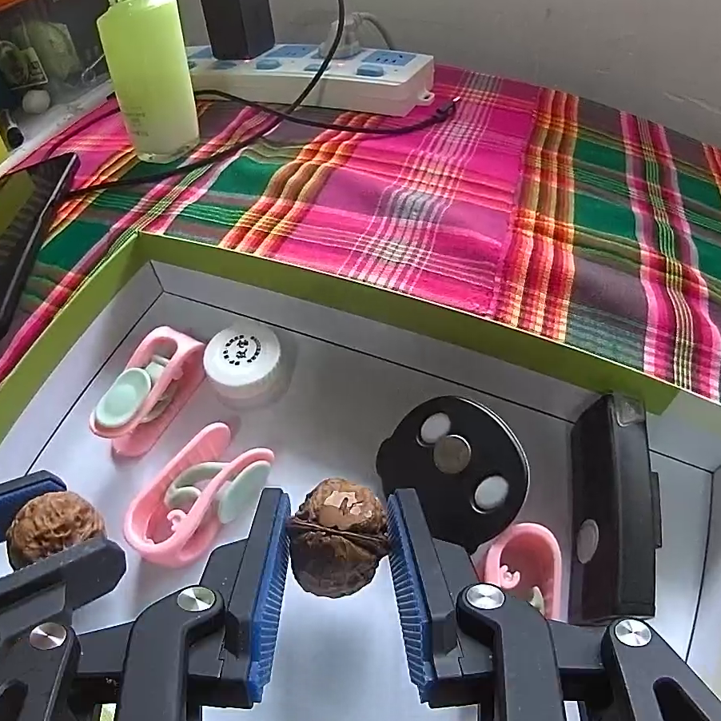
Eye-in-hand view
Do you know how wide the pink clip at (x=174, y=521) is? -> 0.024 metres
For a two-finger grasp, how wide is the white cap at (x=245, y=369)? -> 0.026 metres
